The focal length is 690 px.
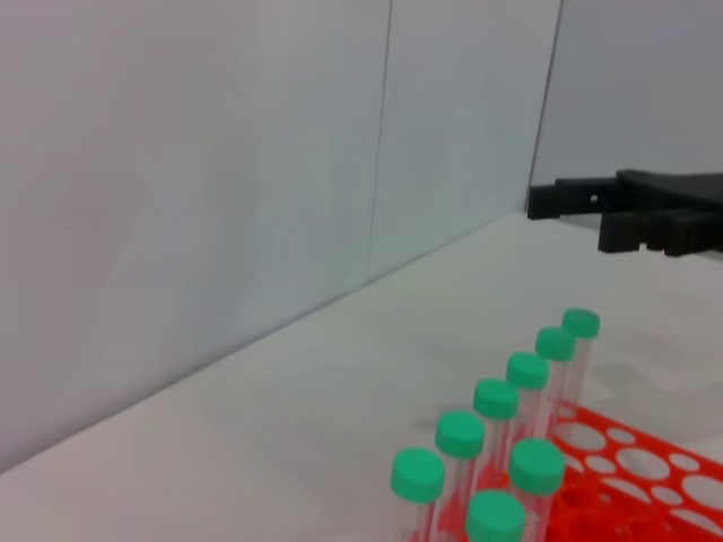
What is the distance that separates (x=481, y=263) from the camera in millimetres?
789

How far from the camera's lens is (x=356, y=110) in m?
0.60

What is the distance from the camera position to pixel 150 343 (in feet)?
1.62

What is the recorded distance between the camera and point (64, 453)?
43.6cm

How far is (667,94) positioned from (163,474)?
730mm

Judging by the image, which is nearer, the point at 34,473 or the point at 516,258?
the point at 34,473

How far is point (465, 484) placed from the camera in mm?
300

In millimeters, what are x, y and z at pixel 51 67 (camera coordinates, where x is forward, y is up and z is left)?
(373, 112, 162)

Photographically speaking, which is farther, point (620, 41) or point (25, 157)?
point (620, 41)

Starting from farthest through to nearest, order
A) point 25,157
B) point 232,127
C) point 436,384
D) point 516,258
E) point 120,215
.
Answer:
point 516,258 → point 436,384 → point 232,127 → point 120,215 → point 25,157

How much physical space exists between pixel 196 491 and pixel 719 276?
2.179 feet

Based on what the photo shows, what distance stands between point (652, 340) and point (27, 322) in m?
0.53

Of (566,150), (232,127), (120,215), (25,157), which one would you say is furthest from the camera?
(566,150)

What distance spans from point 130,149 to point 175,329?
14.3 cm

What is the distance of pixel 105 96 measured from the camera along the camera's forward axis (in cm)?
40.5

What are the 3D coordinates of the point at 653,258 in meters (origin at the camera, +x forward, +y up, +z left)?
(0.848, 0.020, -0.366)

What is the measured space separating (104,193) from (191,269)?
0.10 meters

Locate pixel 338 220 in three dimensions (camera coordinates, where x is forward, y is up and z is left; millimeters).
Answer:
(632, 49, 14)

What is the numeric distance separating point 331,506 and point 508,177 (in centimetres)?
61.1

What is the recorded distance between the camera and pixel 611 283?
0.76 meters

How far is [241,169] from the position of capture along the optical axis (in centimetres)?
51.1

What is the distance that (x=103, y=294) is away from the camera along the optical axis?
0.45 m

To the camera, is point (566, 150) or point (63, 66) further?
point (566, 150)
